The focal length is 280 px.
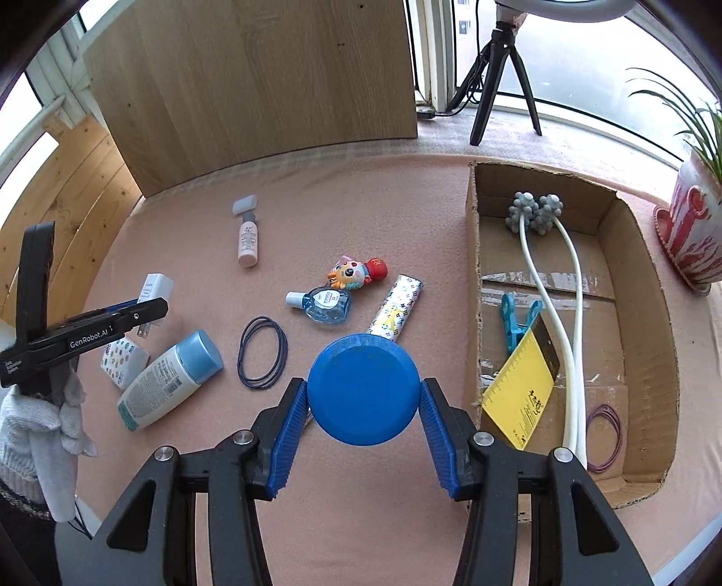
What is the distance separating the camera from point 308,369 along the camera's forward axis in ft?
0.703

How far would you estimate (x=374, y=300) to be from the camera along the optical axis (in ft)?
0.756

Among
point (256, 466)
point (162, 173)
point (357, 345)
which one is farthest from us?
point (162, 173)

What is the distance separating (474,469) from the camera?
65 millimetres

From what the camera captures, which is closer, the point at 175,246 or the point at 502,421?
the point at 502,421

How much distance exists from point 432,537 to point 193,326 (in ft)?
0.949

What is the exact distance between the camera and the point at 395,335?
8.12 inches

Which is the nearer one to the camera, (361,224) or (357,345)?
(357,345)

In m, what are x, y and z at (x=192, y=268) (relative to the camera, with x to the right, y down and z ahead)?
(-0.207, -0.054, 0.289)

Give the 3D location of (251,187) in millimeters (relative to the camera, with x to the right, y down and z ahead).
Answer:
(-153, -173, 334)

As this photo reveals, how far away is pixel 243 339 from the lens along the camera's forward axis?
0.234 metres

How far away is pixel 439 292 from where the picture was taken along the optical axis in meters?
0.224

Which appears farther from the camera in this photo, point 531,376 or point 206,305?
point 206,305

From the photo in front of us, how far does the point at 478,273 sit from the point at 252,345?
191 mm

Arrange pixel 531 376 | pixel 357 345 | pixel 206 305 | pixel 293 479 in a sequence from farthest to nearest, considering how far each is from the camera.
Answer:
pixel 206 305
pixel 293 479
pixel 531 376
pixel 357 345

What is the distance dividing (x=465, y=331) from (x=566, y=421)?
10.7cm

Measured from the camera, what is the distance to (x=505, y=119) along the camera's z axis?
33.7cm

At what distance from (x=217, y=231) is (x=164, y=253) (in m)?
0.101

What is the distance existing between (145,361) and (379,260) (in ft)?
0.905

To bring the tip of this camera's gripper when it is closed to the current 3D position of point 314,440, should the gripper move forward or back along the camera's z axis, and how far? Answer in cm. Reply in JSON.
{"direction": "forward", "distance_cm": 6.1}

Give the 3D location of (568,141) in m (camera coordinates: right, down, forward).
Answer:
(0.344, -0.286, 0.300)

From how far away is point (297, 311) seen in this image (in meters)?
0.239

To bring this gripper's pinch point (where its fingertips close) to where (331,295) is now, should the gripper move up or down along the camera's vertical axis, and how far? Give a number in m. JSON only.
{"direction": "up", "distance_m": 0.050}

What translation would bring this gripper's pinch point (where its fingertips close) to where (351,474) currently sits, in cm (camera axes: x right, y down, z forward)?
(-0.9, 8.0, 4.6)

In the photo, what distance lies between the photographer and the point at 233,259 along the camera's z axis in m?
0.281

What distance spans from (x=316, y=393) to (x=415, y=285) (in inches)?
5.37

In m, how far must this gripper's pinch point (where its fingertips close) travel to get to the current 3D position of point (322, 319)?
0.101
